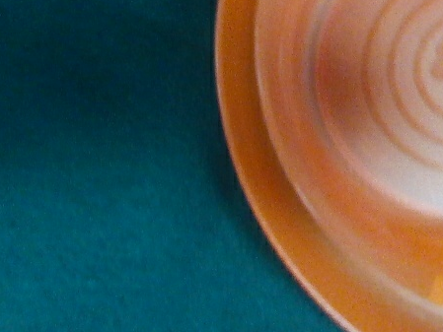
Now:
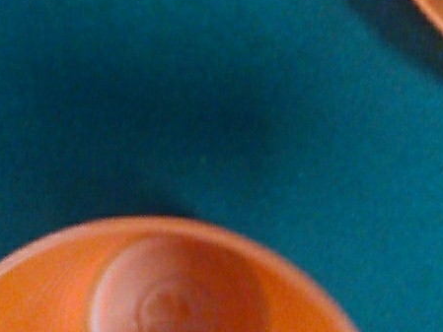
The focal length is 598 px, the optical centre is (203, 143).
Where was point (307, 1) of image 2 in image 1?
[185, 201]
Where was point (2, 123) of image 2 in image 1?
out of view
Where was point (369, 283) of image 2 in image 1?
out of view
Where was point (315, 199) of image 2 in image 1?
out of view
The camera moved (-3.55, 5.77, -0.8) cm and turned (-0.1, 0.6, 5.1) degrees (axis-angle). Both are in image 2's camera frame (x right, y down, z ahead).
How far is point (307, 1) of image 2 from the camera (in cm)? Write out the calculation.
Same point in image 1: (185, 201)
Lens distortion: small
Corrected for the turn = (185, 201) rotated by (0.1, -0.6, -5.1) degrees = (184, 202)
Parallax in y = 202 - 1 = 201 px
Pixels from centre = 202 - 143 = 59 px
Depth = (focal length × move down - pixels from centre × move ahead) / parallax = (598 × 5.77 - 59 × (-0.8)) / 201 = (3450.46 - (-47.2)) / 201 = 3497.66 / 201 = 17.4 cm
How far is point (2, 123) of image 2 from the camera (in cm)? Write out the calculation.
Same point in image 1: out of view, so can't triangulate
Depth by eye ≈ 17.7 cm
